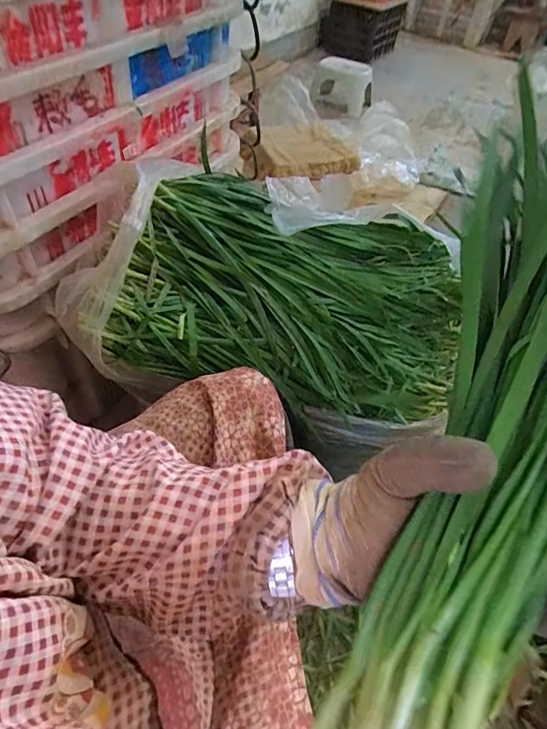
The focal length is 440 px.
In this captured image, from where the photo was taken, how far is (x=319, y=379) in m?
0.578

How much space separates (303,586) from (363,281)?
0.468 m

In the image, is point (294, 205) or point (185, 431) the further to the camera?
point (294, 205)

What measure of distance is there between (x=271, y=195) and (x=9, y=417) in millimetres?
384

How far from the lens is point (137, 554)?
9.95 inches

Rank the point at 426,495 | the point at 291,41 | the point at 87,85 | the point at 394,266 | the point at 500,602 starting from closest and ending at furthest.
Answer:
the point at 500,602
the point at 426,495
the point at 87,85
the point at 394,266
the point at 291,41

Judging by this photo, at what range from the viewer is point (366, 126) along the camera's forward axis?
1.678 metres

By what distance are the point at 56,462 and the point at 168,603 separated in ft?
0.341

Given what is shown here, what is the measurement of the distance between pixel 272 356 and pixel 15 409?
0.342 m

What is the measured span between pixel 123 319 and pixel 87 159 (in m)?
0.255

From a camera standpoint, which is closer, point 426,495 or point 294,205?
point 426,495

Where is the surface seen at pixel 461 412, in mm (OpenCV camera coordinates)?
(92, 24, 214)

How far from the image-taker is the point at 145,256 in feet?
1.780

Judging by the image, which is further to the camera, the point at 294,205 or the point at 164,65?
the point at 164,65

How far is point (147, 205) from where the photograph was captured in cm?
47.4

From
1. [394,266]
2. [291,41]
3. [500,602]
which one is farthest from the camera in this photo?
[291,41]

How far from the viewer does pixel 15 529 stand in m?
0.234

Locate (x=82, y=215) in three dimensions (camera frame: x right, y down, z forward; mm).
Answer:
(-269, -209, 617)

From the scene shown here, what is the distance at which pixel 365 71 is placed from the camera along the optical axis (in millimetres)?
1985

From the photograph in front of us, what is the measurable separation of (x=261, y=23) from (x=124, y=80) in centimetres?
169.1

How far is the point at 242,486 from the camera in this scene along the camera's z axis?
0.828 feet

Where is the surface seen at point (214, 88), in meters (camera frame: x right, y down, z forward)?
(-0.104, -0.486, 0.769)

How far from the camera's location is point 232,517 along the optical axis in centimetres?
24.7
